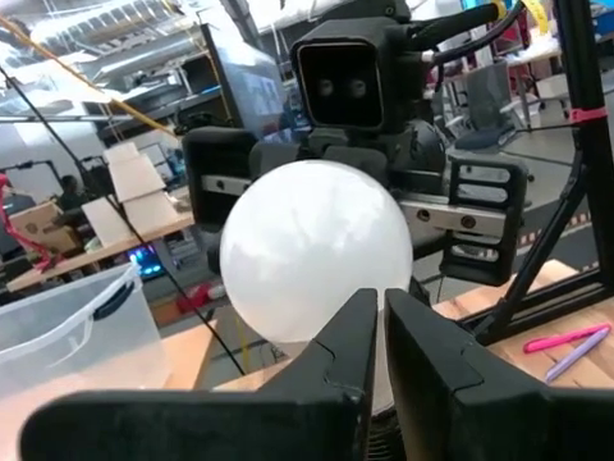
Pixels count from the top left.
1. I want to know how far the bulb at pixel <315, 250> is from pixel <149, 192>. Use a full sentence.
A string stretched from the bulb at pixel <315, 250> to pixel <149, 192> would measure 249.3 cm.
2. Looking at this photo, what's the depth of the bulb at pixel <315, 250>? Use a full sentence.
The depth of the bulb at pixel <315, 250> is 12.4 cm.
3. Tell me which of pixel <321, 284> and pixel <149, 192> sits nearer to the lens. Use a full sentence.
Checking pixel <321, 284> against pixel <149, 192>, the one with less depth is pixel <321, 284>.
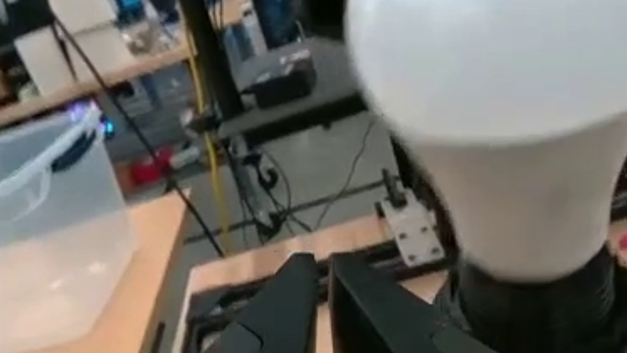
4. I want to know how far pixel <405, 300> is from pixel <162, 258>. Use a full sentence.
A string stretched from pixel <405, 300> to pixel <162, 258> would measure 90.8 cm.
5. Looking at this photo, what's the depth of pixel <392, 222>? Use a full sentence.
The depth of pixel <392, 222> is 79.8 cm.
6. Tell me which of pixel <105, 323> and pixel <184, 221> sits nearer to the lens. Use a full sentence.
Checking pixel <105, 323> against pixel <184, 221>, the one with less depth is pixel <105, 323>.
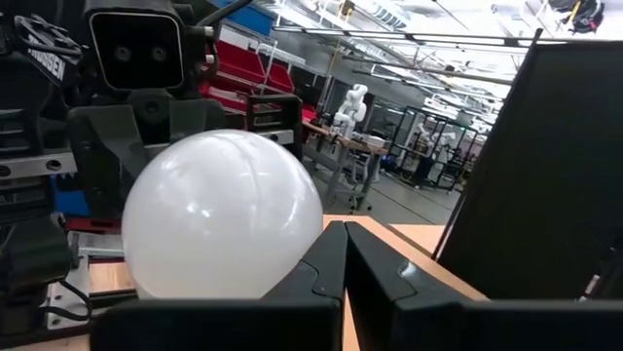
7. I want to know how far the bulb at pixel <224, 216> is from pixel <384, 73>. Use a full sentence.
A string stretched from the bulb at pixel <224, 216> to pixel <384, 73> would measure 611.3 cm.
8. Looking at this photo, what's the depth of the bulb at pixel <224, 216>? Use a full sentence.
The depth of the bulb at pixel <224, 216> is 9.8 cm.
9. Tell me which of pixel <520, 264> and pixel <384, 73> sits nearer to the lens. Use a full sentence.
Checking pixel <520, 264> against pixel <384, 73>, the one with less depth is pixel <520, 264>.
